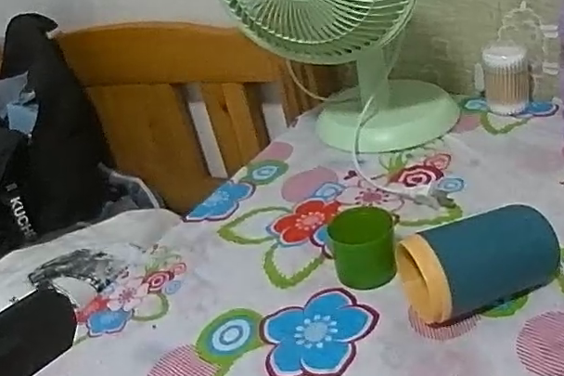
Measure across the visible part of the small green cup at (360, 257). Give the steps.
True span ≈ 6.7 cm
Endpoints: (359, 207), (361, 290)
Span in pixels = √((361 - 359)² + (290 - 207)²) = 83 px
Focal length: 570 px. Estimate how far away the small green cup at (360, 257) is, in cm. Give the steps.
Depth = focal length · true span / span in pixels = 570 · 6.7 / 83 = 46.0 cm
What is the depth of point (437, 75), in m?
0.734
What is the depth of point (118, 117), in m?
1.040
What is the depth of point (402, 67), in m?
0.751
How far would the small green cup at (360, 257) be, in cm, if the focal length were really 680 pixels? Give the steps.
Depth = focal length · true span / span in pixels = 680 · 6.7 / 83 = 54.9 cm
